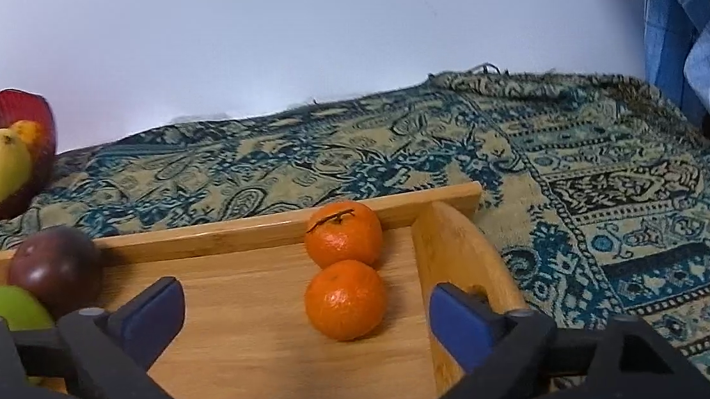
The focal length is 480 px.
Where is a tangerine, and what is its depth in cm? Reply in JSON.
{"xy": [344, 298], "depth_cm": 19.6}
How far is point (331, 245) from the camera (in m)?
0.232
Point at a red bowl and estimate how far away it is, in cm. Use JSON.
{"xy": [13, 104], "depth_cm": 52.5}
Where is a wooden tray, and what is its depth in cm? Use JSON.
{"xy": [248, 350], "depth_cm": 21.4}
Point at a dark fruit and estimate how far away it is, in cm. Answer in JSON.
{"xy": [56, 263], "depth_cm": 24.4}
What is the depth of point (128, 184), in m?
0.435
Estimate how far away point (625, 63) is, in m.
0.545
